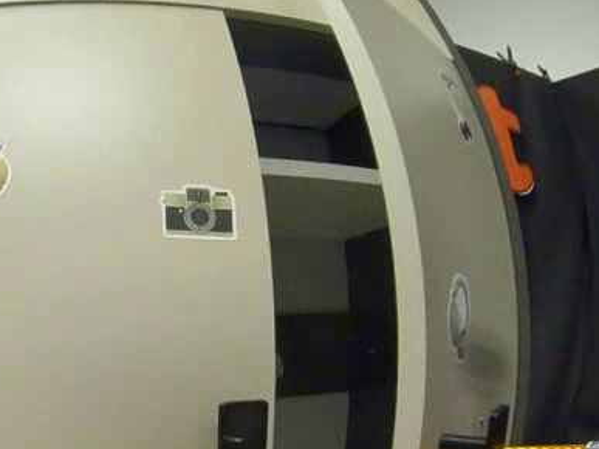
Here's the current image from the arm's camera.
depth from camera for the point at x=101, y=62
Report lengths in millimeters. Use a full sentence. From the lens, the point at x=101, y=62 is about 317 mm away.
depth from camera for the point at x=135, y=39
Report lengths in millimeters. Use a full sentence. From the lens, the point at x=135, y=39 is about 336 mm away.
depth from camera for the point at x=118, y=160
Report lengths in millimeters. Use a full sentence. From the lens, the point at x=118, y=160 is about 299 mm away.
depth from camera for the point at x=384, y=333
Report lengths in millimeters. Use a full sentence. From the lens, the point at x=384, y=333 is about 589 mm away.
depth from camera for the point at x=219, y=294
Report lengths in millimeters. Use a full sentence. From the lens, the point at x=219, y=294 is about 305 mm away.
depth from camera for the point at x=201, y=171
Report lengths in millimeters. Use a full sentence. From the lens, the point at x=201, y=171 is about 324 mm away.
